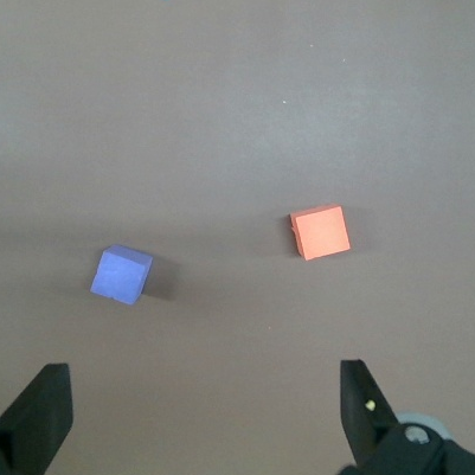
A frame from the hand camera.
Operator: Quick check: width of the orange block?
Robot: 6.7 centimetres
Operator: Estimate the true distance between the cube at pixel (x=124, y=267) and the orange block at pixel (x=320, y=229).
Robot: 26.4 centimetres
